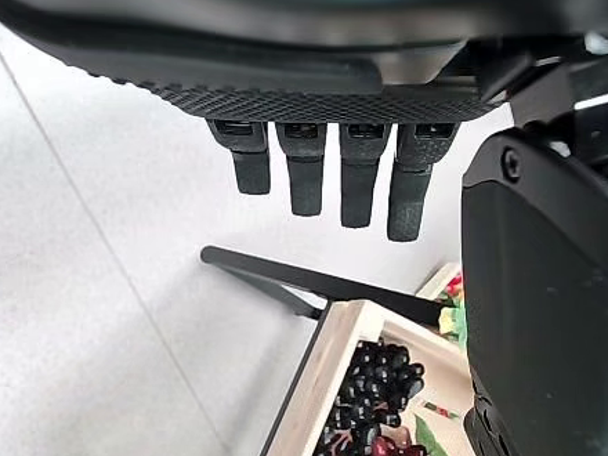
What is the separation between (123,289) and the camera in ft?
2.013

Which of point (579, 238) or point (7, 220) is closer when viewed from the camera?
point (579, 238)

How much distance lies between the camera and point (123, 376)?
0.625m

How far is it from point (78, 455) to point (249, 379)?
11.68 inches

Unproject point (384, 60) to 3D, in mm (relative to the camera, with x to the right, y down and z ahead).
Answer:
(11, -22, 56)

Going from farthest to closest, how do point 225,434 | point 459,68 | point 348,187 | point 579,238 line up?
1. point 225,434
2. point 348,187
3. point 459,68
4. point 579,238

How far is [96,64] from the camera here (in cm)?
5.9

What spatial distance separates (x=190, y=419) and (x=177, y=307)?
7.99 inches

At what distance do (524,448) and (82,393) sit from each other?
65.0 centimetres

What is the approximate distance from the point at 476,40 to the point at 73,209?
591mm

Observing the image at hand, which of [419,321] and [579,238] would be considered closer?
[579,238]

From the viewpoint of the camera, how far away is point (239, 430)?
0.795 m

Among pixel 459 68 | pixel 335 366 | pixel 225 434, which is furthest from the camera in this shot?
pixel 225 434

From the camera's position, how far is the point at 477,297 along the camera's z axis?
7.9 centimetres

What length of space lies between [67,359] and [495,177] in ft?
2.100

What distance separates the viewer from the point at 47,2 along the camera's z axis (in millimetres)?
50

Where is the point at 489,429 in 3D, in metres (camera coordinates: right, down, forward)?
(0.039, 0.042, 0.085)

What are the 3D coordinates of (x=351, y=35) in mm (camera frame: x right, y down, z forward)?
(6, -23, 51)

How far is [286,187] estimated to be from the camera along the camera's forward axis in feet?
2.635

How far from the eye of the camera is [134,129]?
0.600 m

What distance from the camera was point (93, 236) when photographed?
57.9 centimetres

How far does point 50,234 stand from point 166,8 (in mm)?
582

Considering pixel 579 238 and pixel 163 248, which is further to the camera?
pixel 163 248
